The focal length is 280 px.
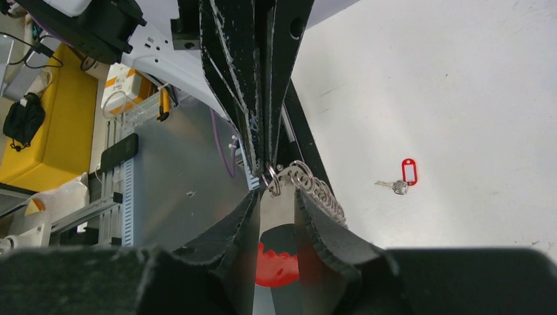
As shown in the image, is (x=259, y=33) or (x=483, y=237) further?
(x=483, y=237)

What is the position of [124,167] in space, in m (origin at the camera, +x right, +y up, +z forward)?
(-0.440, -0.020, 0.802)

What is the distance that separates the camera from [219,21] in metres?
0.130

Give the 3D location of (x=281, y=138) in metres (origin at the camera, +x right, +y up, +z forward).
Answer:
(0.005, 0.046, 0.613)

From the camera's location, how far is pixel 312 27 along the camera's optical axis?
707 millimetres

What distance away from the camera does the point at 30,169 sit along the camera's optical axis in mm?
1877

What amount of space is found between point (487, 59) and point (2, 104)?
292.4cm

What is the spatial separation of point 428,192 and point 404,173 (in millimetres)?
48

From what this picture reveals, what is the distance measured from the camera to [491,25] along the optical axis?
520 millimetres

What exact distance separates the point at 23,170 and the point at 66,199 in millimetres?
321

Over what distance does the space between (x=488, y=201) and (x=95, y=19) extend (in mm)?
609

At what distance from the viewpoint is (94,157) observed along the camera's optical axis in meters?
2.171

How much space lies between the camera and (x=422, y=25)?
581 millimetres

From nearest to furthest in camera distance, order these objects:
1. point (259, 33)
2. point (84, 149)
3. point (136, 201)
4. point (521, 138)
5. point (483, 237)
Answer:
point (259, 33) → point (483, 237) → point (521, 138) → point (136, 201) → point (84, 149)

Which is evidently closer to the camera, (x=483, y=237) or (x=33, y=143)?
(x=483, y=237)

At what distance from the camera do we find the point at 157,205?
0.694 meters

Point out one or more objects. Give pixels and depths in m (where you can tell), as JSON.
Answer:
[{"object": "keyring", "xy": [271, 182]}, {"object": "white table", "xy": [460, 98], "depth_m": 0.494}, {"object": "red tag", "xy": [409, 170], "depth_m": 0.484}]

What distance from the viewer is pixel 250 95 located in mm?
147
